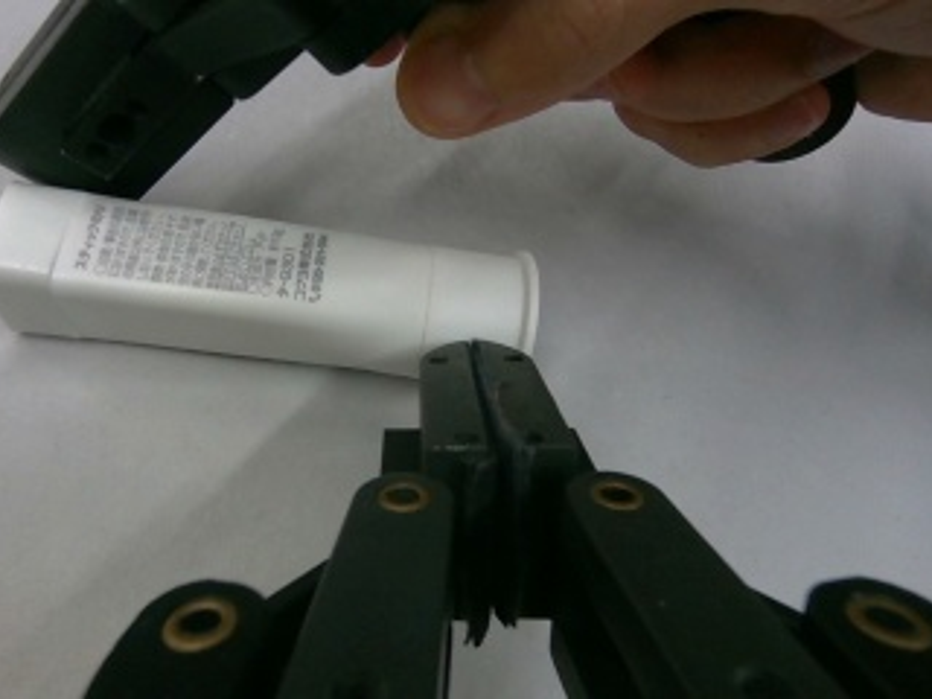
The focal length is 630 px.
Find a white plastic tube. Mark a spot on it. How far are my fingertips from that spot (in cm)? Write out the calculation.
Where the fingertips would meet: at (473, 391), depth ≈ 11.4 cm
White plastic tube: at (254, 286), depth ≈ 10.8 cm
Forward = object depth - fingertip depth = 10.8 - 11.4 = -0.6 cm
Right of the fingertips ≈ -3.8 cm
Down from the fingertips ≈ -1.8 cm
Straight-line distance = sqrt(forward^2 + right^2 + down^2) = sqrt((-0.6)^2 + (-3.8)^2 + (-1.8)^2) = 4.2 cm
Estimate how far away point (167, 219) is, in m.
0.108
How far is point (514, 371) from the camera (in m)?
0.090
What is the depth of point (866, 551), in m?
0.132
